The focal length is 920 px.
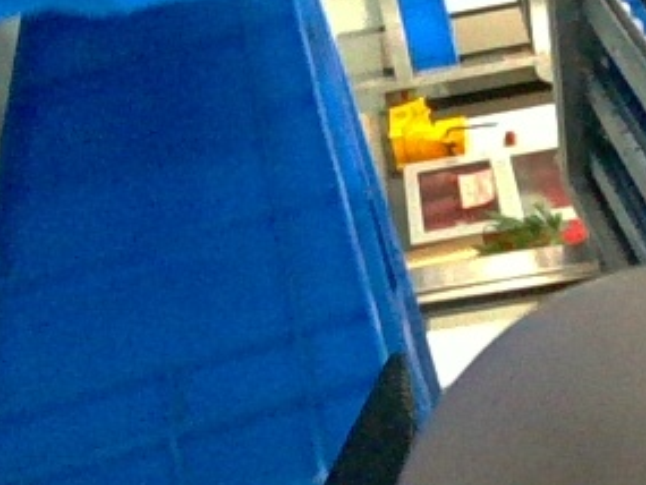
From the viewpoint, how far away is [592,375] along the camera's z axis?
0.071 metres

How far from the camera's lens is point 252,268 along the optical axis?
0.387 m

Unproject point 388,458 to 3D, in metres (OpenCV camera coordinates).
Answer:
(0.006, 0.021, 0.090)

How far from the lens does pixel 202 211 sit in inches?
16.38

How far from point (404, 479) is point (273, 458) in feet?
0.834

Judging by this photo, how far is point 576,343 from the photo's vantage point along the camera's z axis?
0.074 metres

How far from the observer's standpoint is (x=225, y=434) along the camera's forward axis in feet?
1.106

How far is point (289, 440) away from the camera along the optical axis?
0.331m

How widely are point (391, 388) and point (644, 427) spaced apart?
0.044m

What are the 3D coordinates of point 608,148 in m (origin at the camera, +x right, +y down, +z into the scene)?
(0.410, -0.136, 1.275)

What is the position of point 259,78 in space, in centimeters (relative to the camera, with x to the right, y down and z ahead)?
(-3.2, -8.6, 47.4)

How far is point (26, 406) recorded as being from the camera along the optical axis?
1.190ft

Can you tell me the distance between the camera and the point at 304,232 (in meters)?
0.394

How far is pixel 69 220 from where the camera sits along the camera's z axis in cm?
43.0
